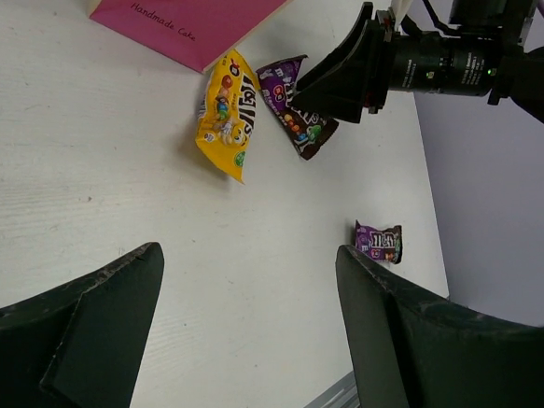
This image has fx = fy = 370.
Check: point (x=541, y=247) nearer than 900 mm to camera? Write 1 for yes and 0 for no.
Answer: 1
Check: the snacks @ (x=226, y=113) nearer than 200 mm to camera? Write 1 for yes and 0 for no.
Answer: 0
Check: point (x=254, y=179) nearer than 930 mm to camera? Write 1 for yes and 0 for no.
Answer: 1
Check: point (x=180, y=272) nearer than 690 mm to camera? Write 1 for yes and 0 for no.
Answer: 1
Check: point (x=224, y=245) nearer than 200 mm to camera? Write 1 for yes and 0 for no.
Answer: 0
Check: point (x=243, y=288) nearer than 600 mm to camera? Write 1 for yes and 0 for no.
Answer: 1
